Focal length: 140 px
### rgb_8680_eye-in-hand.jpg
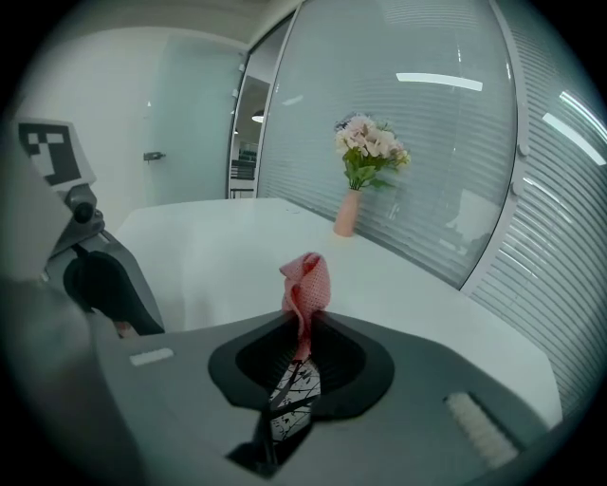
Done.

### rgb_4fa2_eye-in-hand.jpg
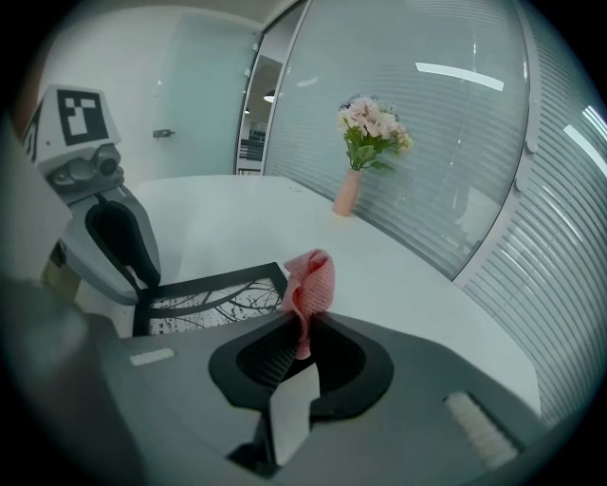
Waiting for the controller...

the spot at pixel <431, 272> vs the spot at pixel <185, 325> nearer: The spot at pixel <185, 325>
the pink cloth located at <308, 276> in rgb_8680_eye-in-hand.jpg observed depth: 10.7 cm
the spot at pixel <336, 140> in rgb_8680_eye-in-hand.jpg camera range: 25.3 cm
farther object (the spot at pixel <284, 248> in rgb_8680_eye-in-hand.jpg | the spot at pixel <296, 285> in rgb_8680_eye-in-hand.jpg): The spot at pixel <284, 248> in rgb_8680_eye-in-hand.jpg
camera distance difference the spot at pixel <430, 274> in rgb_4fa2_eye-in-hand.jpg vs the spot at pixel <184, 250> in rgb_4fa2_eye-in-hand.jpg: 8.5 cm
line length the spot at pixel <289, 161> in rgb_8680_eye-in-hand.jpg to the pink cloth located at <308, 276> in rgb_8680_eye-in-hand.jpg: 65.4 cm
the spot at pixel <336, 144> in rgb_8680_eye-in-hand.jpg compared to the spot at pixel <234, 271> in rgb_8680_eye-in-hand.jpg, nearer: The spot at pixel <234, 271> in rgb_8680_eye-in-hand.jpg
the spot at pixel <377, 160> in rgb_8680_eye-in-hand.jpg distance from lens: 25.2 cm
